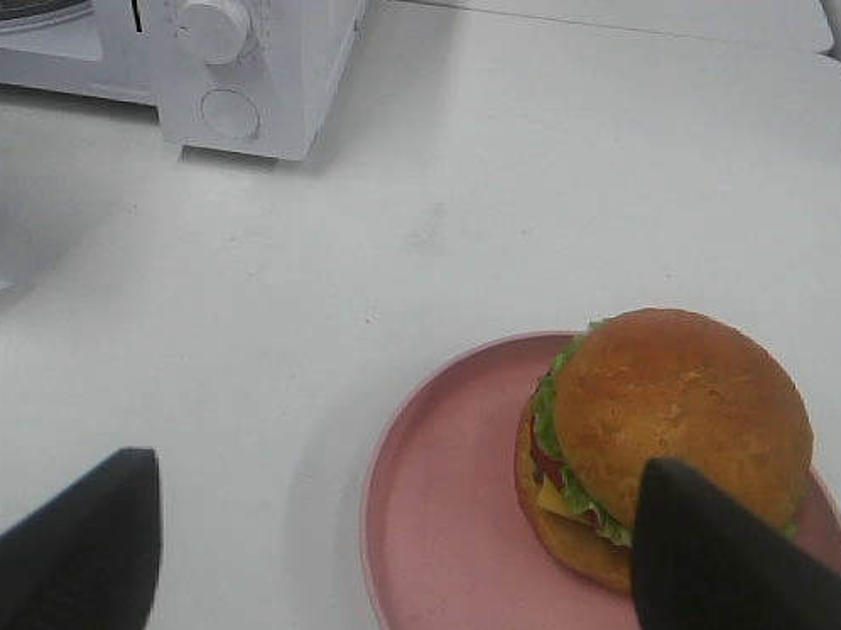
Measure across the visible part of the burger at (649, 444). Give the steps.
True size ≈ 11.8 cm
Edges: (517, 488), (801, 395)
Apparent size = √((801 − 517)² + (488 − 395)²) = 299 px
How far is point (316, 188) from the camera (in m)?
0.533
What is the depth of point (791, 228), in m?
0.527
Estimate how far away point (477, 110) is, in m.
0.596
